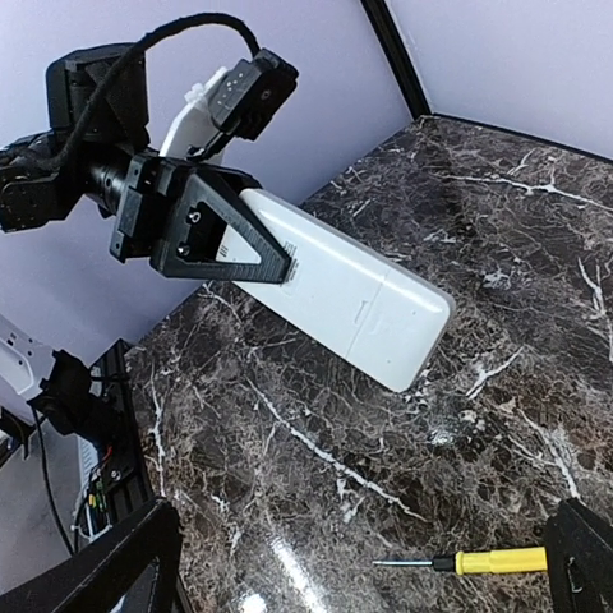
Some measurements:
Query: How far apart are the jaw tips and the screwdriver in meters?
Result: 0.235 m away.
